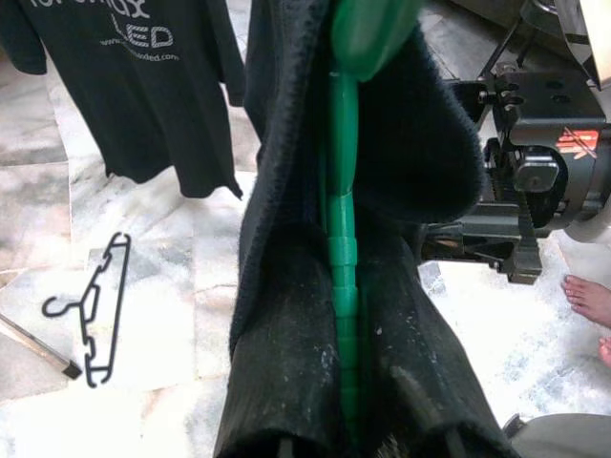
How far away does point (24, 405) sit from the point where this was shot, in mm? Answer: Roughly 797 mm
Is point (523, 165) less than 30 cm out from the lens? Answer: Yes
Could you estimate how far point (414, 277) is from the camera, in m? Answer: Roughly 0.072 m
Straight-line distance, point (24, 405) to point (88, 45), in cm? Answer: Roughly 72.6 cm
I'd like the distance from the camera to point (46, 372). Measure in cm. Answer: Roughly 82.5 cm
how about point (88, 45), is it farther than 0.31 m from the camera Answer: Yes
